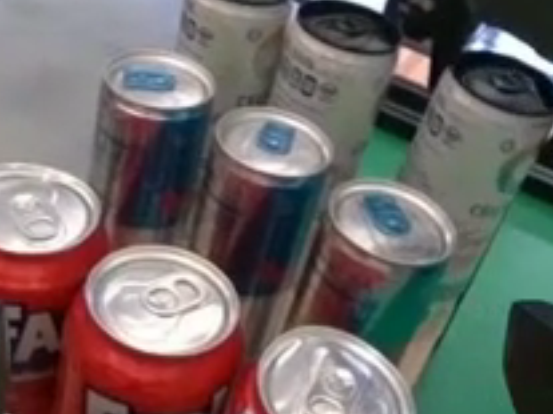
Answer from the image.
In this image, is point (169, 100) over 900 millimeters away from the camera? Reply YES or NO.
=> NO.
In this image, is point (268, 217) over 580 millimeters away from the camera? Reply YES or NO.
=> NO.
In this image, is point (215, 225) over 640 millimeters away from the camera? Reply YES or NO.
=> NO.
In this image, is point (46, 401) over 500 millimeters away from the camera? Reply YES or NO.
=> NO.
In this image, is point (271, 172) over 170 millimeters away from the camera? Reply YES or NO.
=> YES.
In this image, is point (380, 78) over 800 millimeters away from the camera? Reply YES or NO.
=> NO.
